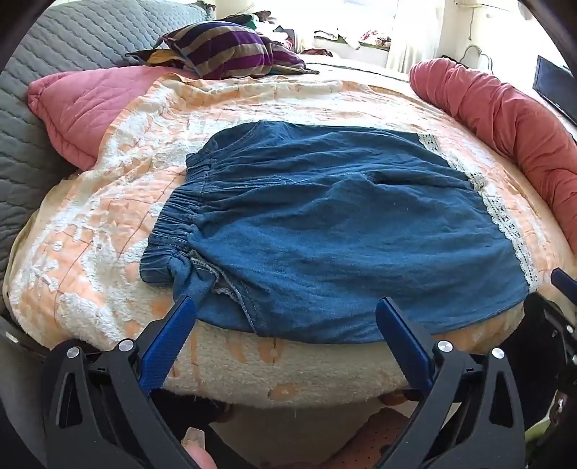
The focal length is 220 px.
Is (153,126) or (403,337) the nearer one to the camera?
(403,337)

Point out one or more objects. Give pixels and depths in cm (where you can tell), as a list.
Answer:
- blue pants (325, 231): 20.7 cm
- pink quilt (79, 108)
- striped purple cloth (227, 51): 49.7 cm

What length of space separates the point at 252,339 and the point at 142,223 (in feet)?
0.563

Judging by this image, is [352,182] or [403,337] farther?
[352,182]

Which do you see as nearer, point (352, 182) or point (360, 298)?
point (360, 298)

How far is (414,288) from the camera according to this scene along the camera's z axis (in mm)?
167

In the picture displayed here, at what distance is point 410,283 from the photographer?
0.554 feet

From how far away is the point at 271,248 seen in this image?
17.9 cm

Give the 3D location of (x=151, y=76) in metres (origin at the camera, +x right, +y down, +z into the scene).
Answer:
(-0.369, -0.442, 0.400)

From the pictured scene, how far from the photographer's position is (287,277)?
0.164 meters

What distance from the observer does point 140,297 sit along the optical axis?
0.157 meters

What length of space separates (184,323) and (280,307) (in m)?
0.068

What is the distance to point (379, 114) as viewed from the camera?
484mm

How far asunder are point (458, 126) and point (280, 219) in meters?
0.827

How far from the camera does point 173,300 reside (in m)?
0.160

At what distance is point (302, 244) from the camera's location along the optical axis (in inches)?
7.54

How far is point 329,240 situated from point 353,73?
1160 mm

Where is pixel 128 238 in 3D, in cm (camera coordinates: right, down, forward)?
(-16.8, 0.0, 19.3)
